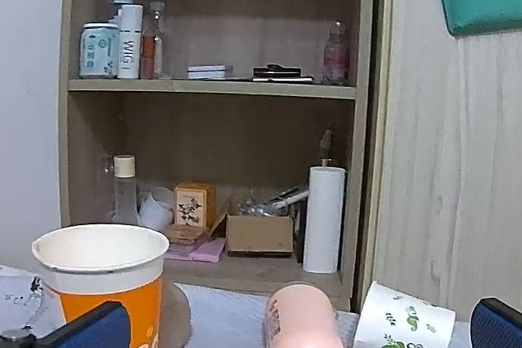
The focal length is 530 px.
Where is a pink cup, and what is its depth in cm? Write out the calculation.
Pixel: (300, 336)
Edge pixels: (265, 344), (343, 339)
Size in pixels = √((343 - 265)² + (344 - 339)²) = 78 px
Real size ≈ 6.1 cm
Distance from the camera = focal length · real size / size in pixels = 530 · 6.1 / 78 = 41.4 cm
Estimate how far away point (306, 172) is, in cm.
109.5
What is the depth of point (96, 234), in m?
0.35
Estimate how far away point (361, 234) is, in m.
0.83
